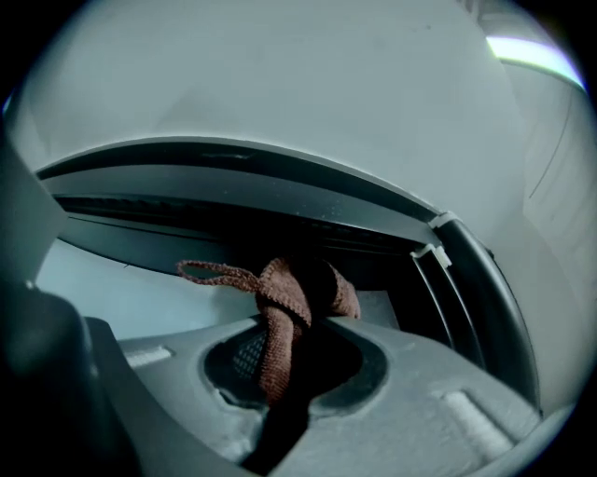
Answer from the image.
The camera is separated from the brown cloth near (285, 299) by 3.3 inches.
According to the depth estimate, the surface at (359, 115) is 4.2 inches from the camera.
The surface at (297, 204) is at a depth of 2.8 inches.
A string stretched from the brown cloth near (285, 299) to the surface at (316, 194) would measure 2.7 inches.
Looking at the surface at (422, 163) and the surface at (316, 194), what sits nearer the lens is the surface at (316, 194).
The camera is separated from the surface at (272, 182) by 3.1 inches.
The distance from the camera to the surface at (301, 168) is 4.3 inches.
